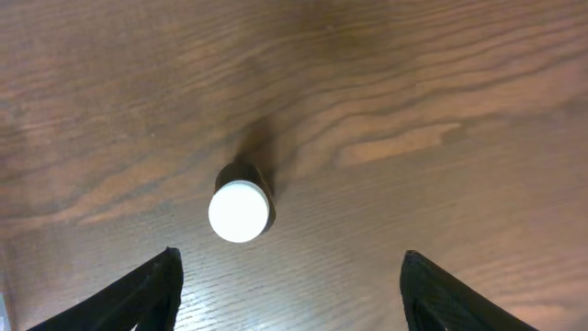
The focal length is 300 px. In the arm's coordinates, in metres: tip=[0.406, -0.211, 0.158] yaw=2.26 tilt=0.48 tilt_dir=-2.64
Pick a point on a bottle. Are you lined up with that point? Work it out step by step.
Bottle: pixel (240, 209)
Where the gripper would land: (273, 211)
Offset right in the image ≈ -0.021 m
Offset up in the image ≈ 0.014 m
Image right, in the arm's axes = (cos(yaw), sin(yaw)) = (cos(2.26), sin(2.26)) = (-0.636, 0.772)
Image up, in the arm's axes = (-sin(yaw), cos(yaw)) = (-0.772, -0.636)
Move = offset right × image right + offset up × image up = -0.021 × (-0.636, 0.772) + 0.014 × (-0.772, -0.636) = (0.003, -0.025) m
New position = tip + move = (0.406, -0.211) + (0.003, -0.025) = (0.409, -0.236) m
Distance to move = √(0.003² + (-0.025)²) = 0.025 m
Lined up (within 0.02 m)? 0.025 ≥ 0.02, so no
